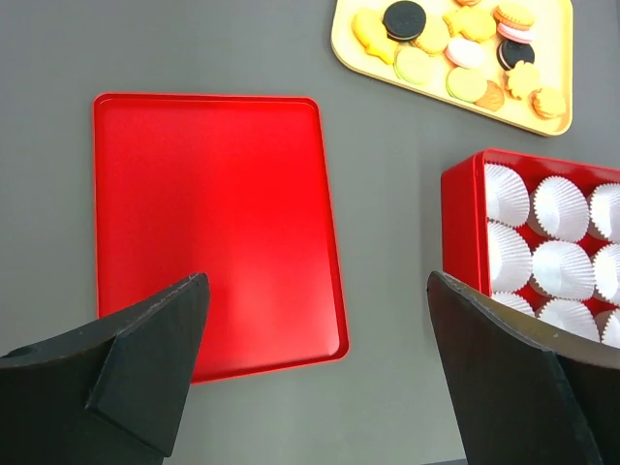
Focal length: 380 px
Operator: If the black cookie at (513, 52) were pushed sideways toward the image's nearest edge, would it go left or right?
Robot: right
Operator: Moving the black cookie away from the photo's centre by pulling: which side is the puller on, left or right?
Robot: right
